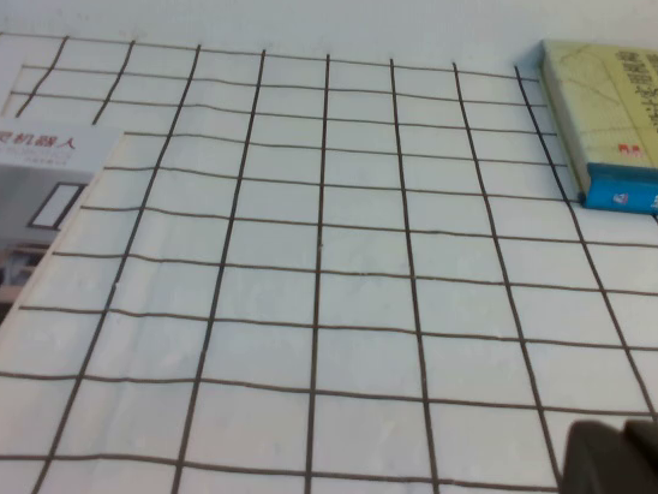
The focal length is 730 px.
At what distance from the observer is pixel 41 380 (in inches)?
11.80

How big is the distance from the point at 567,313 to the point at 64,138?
0.303 m

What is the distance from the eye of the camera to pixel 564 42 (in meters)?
0.563

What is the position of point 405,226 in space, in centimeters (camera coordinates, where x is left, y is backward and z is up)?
(-4.3, -40.7, 1.1)

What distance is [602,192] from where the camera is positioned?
0.430 metres

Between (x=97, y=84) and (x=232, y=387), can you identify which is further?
(x=97, y=84)

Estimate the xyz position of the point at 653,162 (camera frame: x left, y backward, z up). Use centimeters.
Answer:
(-19.1, -43.5, 4.9)

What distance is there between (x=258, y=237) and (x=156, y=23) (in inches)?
9.57

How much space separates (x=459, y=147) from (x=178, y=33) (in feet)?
0.755

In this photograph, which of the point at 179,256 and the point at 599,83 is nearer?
the point at 179,256

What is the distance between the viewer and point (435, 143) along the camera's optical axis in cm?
47.9

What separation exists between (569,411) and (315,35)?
1.158ft

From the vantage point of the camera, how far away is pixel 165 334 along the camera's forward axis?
0.326m

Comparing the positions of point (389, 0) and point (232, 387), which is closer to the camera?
point (232, 387)

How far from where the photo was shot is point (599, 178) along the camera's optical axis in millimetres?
426

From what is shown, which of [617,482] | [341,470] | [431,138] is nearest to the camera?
[617,482]

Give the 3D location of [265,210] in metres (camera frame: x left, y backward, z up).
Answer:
(0.035, -0.405, 0.020)

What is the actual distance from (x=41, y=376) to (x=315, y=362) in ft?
0.376

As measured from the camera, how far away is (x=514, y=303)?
0.365m

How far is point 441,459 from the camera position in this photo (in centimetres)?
28.8

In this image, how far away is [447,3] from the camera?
1.786ft

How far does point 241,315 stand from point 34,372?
9.2 cm

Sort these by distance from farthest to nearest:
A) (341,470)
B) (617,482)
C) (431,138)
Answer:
(431,138), (341,470), (617,482)
